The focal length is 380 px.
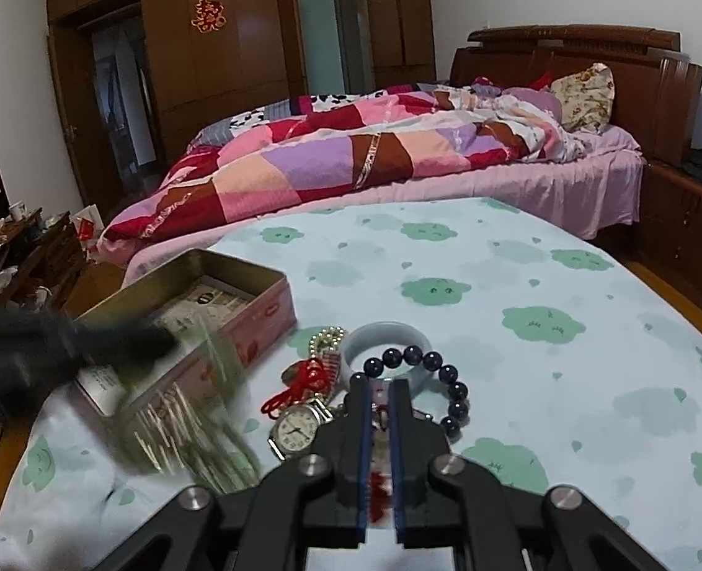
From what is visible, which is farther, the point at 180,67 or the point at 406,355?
the point at 180,67

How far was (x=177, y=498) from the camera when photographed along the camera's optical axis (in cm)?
6.4

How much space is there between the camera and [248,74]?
2857 mm

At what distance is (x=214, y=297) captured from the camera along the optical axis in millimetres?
386

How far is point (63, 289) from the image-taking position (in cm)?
173.1

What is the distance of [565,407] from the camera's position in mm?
211

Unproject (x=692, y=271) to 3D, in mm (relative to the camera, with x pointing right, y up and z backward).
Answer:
(1300, 64, -1016)

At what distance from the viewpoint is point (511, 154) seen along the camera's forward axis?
3.798ft

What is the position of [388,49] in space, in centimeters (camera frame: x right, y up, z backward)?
(31.2, 215.6, -299.1)

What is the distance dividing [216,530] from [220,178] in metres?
1.064

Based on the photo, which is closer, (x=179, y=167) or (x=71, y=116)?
(x=179, y=167)

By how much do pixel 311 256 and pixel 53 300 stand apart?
194.1 centimetres

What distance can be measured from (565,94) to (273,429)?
6.126 ft

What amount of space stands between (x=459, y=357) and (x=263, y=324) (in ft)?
0.519

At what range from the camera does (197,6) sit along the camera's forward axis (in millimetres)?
2383

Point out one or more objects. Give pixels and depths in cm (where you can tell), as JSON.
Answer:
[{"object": "patchwork quilt", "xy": [355, 151], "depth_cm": 105.2}, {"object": "pearl strand", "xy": [324, 337]}, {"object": "pocket watch", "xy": [296, 430], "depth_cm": 22.2}, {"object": "red cord", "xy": [309, 374]}, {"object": "open tin box", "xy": [200, 306], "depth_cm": 37.5}, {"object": "dark bead bracelet", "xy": [448, 380]}]

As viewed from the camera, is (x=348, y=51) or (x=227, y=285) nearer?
(x=227, y=285)

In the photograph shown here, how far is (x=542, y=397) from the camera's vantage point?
224mm
